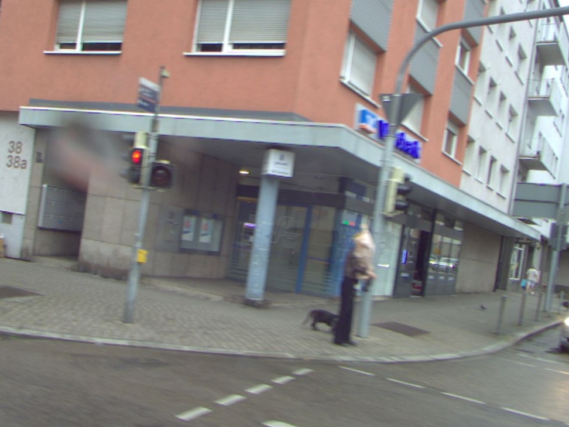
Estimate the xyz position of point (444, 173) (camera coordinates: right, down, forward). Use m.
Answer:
(5.18, -1.27, 19.92)

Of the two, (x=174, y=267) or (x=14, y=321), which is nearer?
(x=14, y=321)

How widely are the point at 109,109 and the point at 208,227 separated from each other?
4011 millimetres

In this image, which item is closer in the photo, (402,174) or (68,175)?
(402,174)

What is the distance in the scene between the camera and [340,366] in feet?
29.5

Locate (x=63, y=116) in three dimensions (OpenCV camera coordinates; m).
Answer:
(-5.05, -2.15, 12.83)

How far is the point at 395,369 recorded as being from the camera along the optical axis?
31.1 feet

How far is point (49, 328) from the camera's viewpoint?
325 inches

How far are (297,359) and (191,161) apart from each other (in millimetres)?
6617

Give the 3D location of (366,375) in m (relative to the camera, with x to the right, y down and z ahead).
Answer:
(1.18, 2.30, 8.61)

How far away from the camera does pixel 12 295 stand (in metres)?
9.76

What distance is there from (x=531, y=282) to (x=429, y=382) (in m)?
30.1

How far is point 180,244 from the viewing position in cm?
1401

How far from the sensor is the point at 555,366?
12358 mm

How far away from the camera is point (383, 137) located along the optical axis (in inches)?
497

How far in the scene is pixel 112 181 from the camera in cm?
1311

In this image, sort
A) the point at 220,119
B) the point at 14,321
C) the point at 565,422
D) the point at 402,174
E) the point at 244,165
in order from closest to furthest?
the point at 565,422 < the point at 14,321 < the point at 220,119 < the point at 402,174 < the point at 244,165

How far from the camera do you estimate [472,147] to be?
953 inches

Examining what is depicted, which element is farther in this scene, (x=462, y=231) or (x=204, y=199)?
(x=462, y=231)

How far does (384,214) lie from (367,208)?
203 inches

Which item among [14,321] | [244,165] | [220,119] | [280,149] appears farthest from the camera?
[244,165]

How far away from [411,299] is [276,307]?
897 centimetres

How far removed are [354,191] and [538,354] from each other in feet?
18.4
